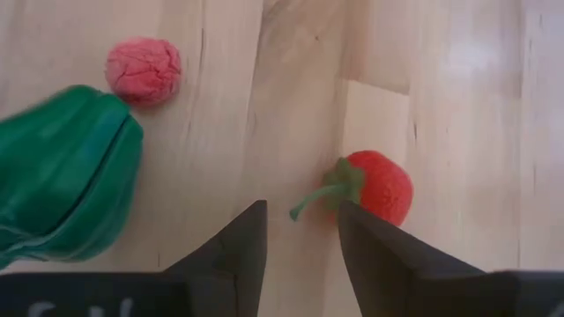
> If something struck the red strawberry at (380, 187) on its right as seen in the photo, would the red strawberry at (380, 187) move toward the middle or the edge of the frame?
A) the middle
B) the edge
A
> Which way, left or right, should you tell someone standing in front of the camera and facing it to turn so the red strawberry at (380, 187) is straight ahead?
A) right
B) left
B
